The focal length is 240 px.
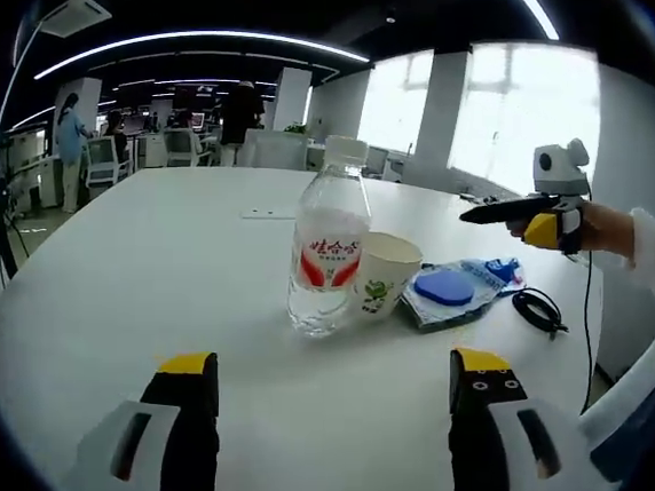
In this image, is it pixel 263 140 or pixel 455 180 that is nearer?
pixel 263 140

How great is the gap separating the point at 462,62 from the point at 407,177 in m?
1.917

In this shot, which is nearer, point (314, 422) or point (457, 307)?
point (314, 422)

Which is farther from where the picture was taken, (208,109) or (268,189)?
(208,109)

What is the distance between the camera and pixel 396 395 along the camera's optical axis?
0.167 metres

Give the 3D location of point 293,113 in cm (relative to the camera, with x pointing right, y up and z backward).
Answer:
(-85.4, 326.4, -532.8)

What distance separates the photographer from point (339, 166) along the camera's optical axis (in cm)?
16.0

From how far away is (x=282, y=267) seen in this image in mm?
319

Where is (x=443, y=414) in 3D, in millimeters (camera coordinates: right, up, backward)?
(96, -142, -147)

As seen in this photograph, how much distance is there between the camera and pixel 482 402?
59 mm

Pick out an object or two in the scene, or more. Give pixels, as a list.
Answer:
- stiffer water bottle (326, 254)

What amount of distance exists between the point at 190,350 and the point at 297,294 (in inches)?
4.32

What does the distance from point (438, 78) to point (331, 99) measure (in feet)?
11.582

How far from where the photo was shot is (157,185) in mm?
575

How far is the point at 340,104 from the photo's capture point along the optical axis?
16.502 feet

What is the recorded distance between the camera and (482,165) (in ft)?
7.191

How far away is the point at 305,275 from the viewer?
18.5 cm

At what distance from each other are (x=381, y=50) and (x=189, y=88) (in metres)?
3.371
